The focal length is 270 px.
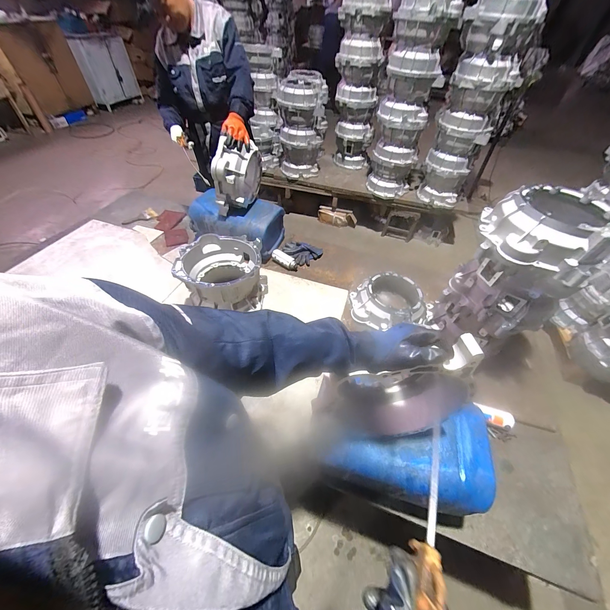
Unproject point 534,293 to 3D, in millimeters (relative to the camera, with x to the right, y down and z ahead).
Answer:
(673, -33, 778)

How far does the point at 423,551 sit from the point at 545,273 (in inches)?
30.28

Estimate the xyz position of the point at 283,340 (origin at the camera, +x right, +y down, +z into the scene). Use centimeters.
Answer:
(-3.1, 5.1, 38.3)

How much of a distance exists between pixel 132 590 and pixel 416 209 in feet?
7.92

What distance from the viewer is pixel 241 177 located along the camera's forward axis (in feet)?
3.86

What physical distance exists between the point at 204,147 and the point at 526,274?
4.996 feet

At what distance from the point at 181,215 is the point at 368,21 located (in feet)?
5.20

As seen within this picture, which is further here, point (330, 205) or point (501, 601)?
point (330, 205)

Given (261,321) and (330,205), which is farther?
(330,205)

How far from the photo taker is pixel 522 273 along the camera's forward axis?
29.88 inches

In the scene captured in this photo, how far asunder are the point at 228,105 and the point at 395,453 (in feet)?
4.90

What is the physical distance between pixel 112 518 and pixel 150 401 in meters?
0.06

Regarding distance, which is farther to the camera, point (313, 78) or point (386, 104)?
point (313, 78)

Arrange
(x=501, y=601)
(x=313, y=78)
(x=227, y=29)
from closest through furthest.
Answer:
1. (x=501, y=601)
2. (x=227, y=29)
3. (x=313, y=78)

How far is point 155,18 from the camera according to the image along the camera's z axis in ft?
3.33

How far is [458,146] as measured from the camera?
1.70 metres

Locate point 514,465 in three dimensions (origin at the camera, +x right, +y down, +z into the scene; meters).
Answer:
(0.679, 0.518, 0.860)

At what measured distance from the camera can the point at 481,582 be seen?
0.98 m

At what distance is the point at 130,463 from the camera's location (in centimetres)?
16.2

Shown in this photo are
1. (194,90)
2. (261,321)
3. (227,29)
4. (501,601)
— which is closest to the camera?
(261,321)

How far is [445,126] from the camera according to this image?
5.516 feet

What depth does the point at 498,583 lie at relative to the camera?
0.96m

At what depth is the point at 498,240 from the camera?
0.75 m
